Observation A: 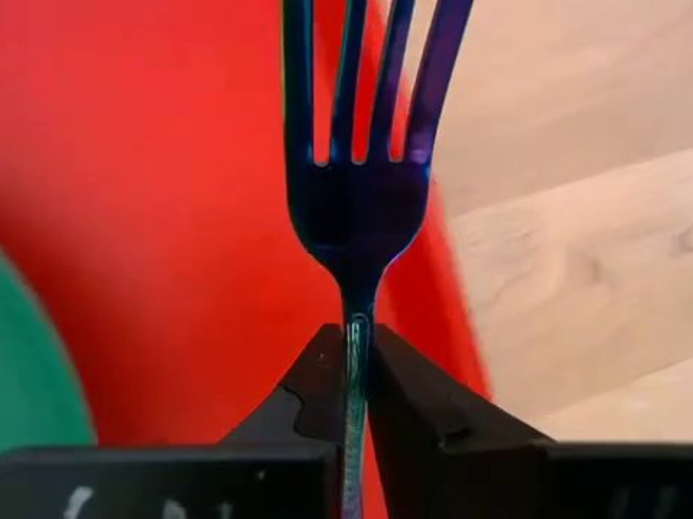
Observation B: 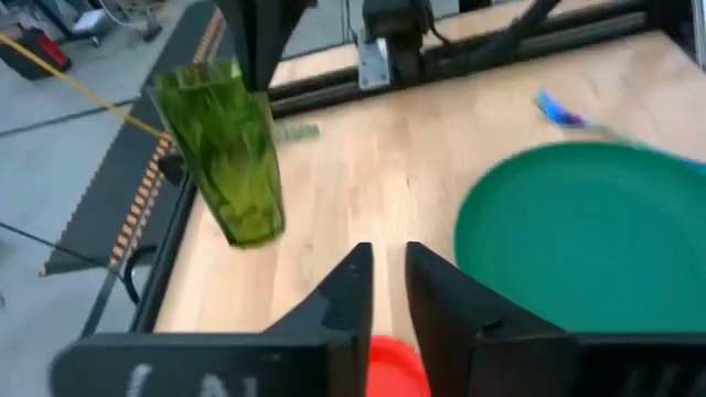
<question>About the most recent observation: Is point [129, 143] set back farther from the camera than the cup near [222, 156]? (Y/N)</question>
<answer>Y</answer>
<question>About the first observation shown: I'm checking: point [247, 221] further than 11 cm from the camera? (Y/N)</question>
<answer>Y</answer>
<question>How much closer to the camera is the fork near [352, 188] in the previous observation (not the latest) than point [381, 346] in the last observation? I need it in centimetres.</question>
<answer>24.2</answer>
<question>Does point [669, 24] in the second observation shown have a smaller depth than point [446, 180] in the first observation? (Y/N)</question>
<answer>N</answer>
